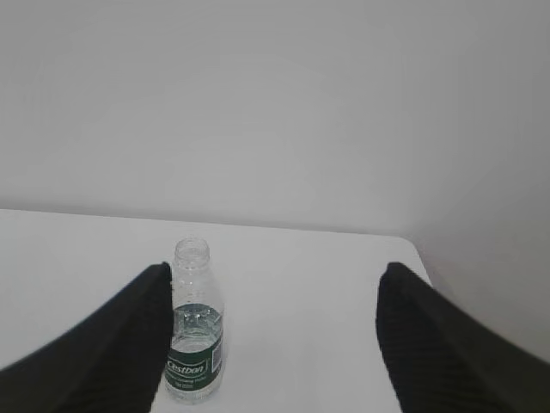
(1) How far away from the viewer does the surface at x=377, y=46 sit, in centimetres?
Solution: It's about 55.8 cm away.
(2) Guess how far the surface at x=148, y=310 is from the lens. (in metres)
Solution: About 0.099 m.
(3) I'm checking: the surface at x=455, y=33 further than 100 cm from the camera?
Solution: No
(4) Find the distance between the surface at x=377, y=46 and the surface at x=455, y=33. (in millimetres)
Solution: I'd say 98 mm.
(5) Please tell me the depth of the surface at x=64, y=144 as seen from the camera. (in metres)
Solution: About 0.637 m.
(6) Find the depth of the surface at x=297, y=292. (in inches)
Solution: Its depth is about 22.2 in.
